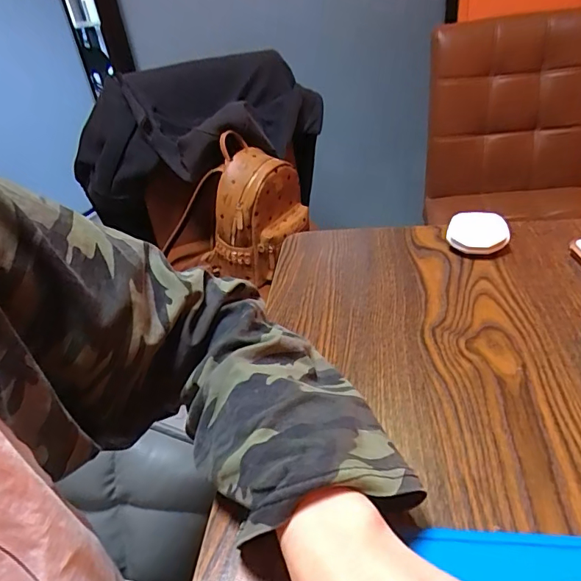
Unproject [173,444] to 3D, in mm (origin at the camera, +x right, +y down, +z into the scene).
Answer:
(-131, 174, 535)

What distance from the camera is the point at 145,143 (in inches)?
40.74

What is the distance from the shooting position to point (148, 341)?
0.999 feet

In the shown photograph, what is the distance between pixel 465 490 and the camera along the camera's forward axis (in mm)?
279

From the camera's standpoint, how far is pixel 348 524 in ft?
0.699

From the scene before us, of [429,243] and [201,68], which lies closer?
[429,243]

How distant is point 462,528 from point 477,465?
0.046 metres

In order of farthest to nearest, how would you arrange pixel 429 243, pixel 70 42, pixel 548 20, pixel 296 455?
pixel 70 42, pixel 548 20, pixel 429 243, pixel 296 455

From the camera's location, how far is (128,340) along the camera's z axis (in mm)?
292

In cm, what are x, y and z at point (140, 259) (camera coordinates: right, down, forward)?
(-10.1, -2.0, 31.9)

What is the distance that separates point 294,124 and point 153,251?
1019mm

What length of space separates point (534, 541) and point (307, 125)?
112.2 cm

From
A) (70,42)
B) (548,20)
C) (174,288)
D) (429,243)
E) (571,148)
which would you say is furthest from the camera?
(70,42)

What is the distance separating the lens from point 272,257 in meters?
1.009

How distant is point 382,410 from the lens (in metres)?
0.338

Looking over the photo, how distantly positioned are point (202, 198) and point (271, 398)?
2.663 ft

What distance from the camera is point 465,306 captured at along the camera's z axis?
42.2cm

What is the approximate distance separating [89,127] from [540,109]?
1.084m

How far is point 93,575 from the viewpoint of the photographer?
0.891 ft

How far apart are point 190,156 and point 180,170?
44 mm

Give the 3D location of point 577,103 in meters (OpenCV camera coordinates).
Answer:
(0.690, -0.450, 1.140)

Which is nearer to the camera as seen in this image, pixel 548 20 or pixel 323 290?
pixel 323 290

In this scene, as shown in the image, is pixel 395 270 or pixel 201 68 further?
pixel 201 68
